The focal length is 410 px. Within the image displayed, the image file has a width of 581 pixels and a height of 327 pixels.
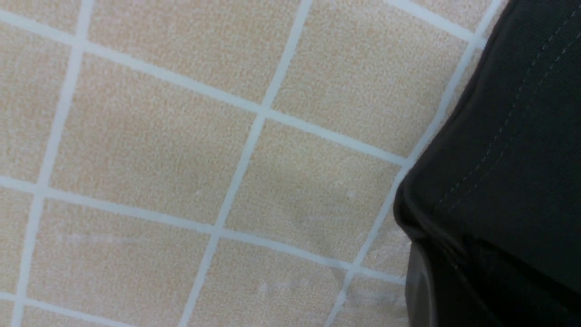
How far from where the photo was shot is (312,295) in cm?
13.6

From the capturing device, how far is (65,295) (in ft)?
0.400

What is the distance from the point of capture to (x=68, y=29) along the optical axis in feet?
0.314

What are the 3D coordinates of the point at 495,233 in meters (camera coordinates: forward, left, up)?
(0.132, -0.065, -0.021)

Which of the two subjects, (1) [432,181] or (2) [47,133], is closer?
(2) [47,133]

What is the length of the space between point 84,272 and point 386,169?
0.094 metres

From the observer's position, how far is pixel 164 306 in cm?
12.9

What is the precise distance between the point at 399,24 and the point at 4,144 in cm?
10.5

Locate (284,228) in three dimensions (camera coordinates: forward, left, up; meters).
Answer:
(0.125, 0.002, -0.018)

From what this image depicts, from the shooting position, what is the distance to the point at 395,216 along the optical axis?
5.07 inches

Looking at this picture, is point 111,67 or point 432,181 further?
point 432,181

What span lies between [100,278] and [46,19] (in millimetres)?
72

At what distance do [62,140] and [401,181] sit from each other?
9.5cm

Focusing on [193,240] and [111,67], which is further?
[193,240]

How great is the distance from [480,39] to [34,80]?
0.115 metres

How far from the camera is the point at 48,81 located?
0.325ft

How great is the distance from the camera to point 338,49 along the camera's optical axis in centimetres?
10.7

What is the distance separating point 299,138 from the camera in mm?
115

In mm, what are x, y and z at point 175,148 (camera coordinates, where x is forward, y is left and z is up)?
(110, 31, 5)

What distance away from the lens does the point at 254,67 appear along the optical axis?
0.346ft

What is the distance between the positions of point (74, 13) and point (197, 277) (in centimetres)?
7.9
